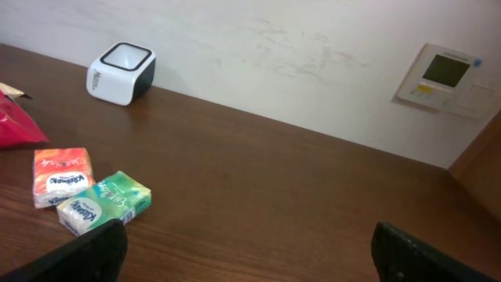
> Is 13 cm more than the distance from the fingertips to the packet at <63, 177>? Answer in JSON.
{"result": false}
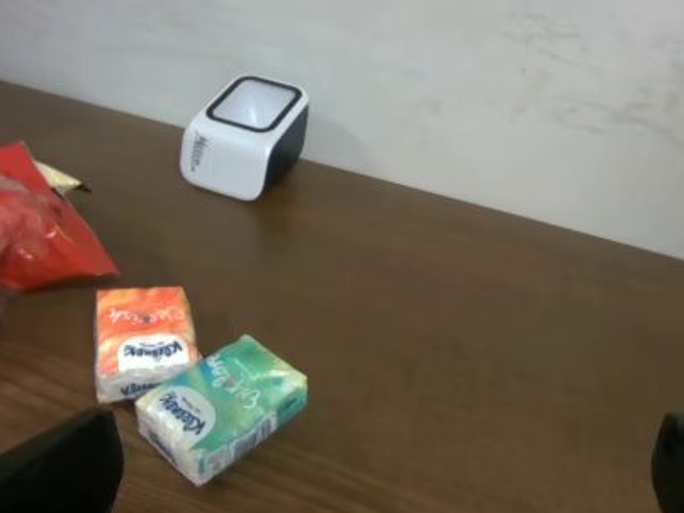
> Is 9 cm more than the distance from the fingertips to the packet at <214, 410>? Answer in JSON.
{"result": false}
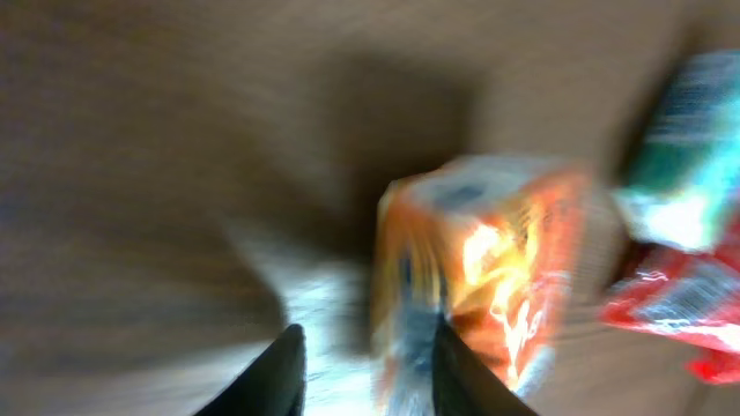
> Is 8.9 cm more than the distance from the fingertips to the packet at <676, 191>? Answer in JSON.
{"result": false}
